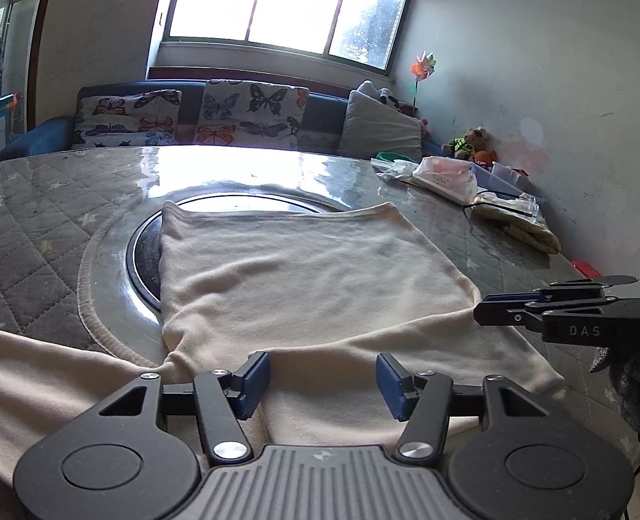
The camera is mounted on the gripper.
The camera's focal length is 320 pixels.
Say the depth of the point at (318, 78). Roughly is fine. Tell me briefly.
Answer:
About 2.4 m.
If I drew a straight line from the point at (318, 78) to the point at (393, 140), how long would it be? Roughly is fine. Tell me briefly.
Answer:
roughly 1.0 m
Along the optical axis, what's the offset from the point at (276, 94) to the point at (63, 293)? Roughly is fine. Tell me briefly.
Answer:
-1.5 m.
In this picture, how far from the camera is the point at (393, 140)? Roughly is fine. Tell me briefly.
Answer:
Somewhere near 2.0 m.
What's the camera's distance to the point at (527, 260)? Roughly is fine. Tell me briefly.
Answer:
Estimated at 0.4 m.
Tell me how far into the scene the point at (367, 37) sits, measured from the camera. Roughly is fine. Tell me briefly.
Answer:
Roughly 2.5 m.
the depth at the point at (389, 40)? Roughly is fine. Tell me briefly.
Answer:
I'd estimate 2.5 m.
